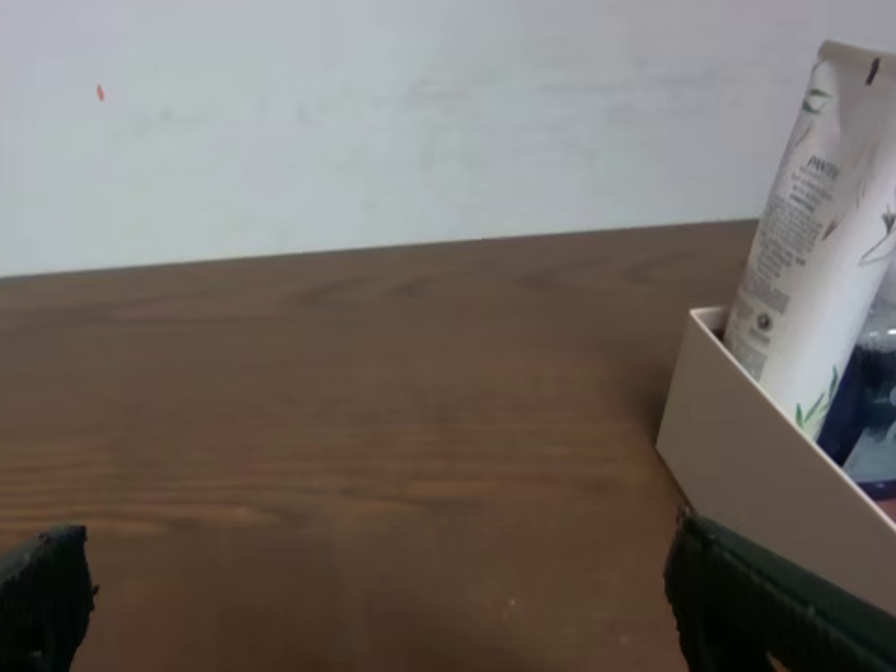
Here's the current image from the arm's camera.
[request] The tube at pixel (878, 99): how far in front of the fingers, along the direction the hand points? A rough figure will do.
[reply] 15 cm
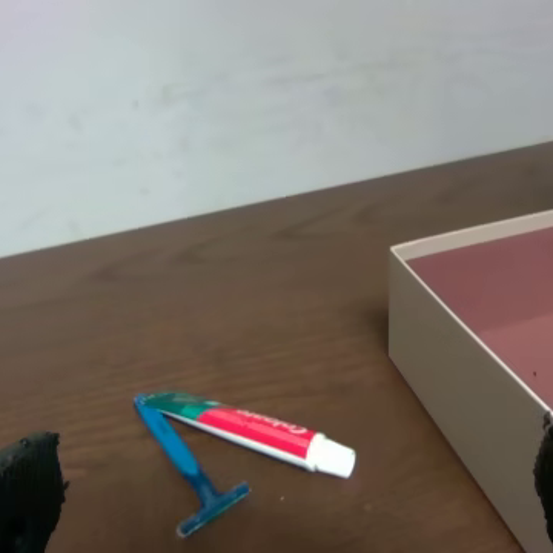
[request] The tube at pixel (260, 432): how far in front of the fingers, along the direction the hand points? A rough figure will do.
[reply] 15 cm
